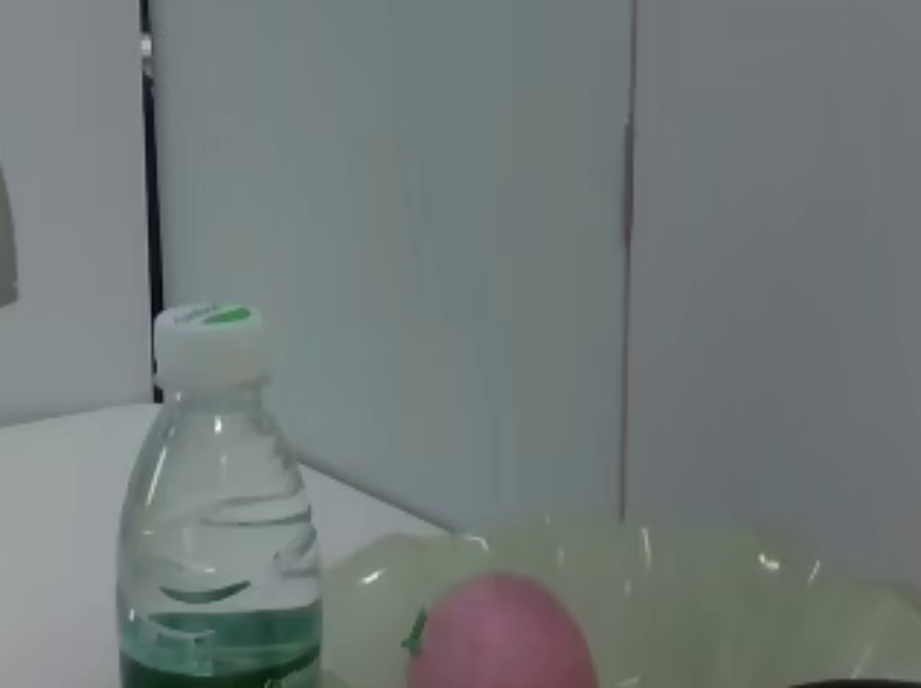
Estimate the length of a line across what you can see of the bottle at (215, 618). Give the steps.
True span: about 5.7 cm
Edge pixels: (121, 622), (321, 615)
Span in pixels = sqrt((321 - 121)^2 + (622 - 615)^2) = 200 px
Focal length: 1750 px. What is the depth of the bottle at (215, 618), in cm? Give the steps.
Depth = focal length * true span / span in pixels = 1750 * 5.7 / 200 = 49.9 cm
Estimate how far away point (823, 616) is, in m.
0.620
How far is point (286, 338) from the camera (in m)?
0.939
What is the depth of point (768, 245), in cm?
63.6
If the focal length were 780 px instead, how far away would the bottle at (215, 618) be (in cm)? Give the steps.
Depth = focal length * true span / span in pixels = 780 * 5.7 / 200 = 22.2 cm
